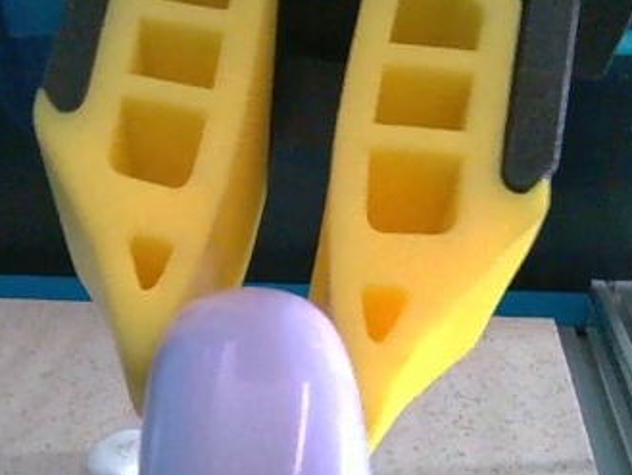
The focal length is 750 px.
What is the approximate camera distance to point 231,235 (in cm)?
9.2

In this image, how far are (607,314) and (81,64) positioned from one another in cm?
60.4

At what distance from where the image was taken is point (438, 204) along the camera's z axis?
0.306 ft

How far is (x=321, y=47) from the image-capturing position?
5.54 inches

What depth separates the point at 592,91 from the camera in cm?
60.9

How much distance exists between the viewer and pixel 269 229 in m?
0.696

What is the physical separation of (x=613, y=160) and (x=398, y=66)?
1.923 ft

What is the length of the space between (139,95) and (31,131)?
65.3 cm

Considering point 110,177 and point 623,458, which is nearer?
point 110,177

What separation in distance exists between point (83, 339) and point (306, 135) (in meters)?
0.516

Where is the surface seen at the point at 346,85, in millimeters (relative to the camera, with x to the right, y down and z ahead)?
(3, -18, 91)

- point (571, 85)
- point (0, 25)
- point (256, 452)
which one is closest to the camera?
point (256, 452)

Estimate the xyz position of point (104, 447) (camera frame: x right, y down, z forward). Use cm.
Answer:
(-13.6, 13.5, 46.6)

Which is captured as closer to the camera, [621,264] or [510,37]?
[510,37]

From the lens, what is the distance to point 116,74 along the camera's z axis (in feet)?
0.294

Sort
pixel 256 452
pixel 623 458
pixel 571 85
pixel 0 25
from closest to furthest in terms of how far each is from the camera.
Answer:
pixel 256 452
pixel 623 458
pixel 571 85
pixel 0 25

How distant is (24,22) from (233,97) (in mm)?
633

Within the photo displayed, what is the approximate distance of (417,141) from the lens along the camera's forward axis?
0.291 feet

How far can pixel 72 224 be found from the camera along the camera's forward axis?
89mm

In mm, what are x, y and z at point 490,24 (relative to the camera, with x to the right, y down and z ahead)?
(21, -26, 93)

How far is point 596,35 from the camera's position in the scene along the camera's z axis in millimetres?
135

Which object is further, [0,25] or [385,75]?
[0,25]

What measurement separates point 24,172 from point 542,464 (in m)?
0.525
